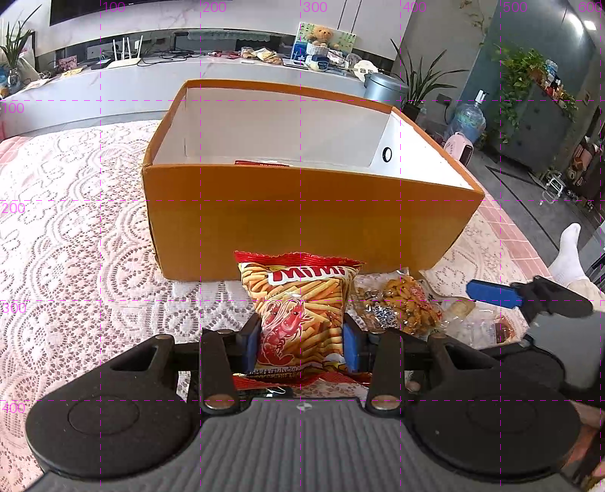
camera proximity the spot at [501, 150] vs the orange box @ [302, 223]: The orange box @ [302, 223]
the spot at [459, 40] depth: 1.51 m
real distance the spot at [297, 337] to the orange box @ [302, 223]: 0.10 m
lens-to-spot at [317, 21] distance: 1.34 m
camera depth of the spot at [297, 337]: 0.13 m
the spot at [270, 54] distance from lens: 1.38 m
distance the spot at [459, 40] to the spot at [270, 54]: 1.54 m
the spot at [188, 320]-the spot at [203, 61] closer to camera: The spot at [188, 320]
